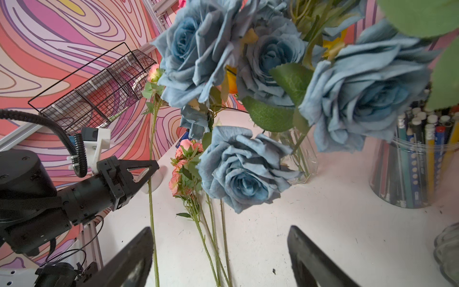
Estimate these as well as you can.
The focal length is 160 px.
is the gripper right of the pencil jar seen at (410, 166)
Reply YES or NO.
NO.

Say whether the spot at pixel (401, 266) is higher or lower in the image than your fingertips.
Lower.

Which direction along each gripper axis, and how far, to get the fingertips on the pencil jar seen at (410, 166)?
27.3 centimetres right, 4.5 centimetres down and 13.5 centimetres forward.

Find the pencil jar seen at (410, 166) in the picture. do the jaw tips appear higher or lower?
Lower.

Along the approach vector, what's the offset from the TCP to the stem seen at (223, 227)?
Roughly 20.9 centimetres.

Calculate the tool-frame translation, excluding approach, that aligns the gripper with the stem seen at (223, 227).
0.3 centimetres right and 26.8 centimetres down.

